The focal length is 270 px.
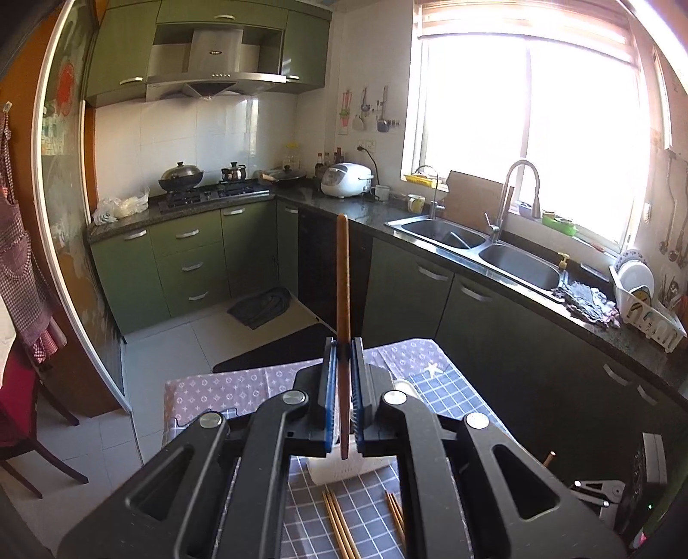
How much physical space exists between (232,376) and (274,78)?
177.2 centimetres

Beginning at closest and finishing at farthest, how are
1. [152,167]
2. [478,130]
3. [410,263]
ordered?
[410,263] → [478,130] → [152,167]

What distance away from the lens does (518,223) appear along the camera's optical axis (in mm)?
1101

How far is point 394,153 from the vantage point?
61.10 inches

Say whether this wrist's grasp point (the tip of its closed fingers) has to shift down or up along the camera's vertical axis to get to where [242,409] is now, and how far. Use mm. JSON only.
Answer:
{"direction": "down", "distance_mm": 196}

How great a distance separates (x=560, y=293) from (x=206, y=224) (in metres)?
1.806

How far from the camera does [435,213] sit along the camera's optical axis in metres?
1.335

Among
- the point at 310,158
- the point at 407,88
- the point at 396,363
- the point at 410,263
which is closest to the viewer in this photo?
the point at 396,363

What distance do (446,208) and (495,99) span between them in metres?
0.736

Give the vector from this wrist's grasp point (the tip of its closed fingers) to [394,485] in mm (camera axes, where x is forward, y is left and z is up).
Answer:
(179, -80, -276)

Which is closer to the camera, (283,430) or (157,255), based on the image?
(283,430)

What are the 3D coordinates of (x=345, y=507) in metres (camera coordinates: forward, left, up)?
(0.276, -0.006, -0.323)

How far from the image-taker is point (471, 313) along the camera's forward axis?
0.860 metres

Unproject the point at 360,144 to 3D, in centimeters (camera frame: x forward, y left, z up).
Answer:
(171.1, -13.8, 97.9)

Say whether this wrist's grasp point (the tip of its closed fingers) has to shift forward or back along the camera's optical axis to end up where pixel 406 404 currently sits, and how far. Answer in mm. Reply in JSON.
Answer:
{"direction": "back", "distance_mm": 57}

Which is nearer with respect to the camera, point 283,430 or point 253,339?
point 283,430

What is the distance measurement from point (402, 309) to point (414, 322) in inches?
3.07

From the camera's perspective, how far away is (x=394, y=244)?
1051mm

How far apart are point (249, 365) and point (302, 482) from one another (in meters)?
1.207

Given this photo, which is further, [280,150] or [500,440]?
[280,150]

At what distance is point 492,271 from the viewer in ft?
2.625

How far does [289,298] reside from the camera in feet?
6.637

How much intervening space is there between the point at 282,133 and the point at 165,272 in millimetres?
1518

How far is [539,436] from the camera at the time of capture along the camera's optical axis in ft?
2.243

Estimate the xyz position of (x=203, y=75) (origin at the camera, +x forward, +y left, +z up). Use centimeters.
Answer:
(105.7, 83.1, 123.8)

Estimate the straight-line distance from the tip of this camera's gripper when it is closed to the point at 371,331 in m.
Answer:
1.246

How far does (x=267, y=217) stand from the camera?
5.660 feet
